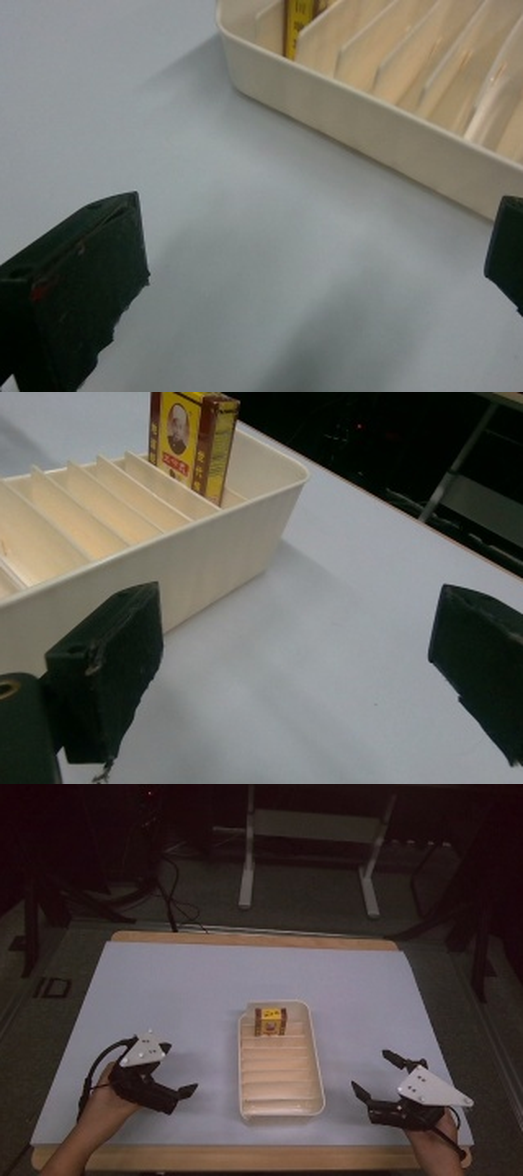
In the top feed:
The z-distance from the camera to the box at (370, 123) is 187 mm.
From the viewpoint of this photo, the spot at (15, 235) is 195 mm away.
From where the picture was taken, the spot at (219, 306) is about 171 mm away.
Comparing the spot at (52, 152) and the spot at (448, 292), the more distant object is the spot at (52, 152).
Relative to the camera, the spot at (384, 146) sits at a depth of 194 mm.
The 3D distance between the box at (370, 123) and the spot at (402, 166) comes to 34 mm.
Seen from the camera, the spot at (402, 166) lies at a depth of 198 mm.
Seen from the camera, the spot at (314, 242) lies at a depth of 188 mm.
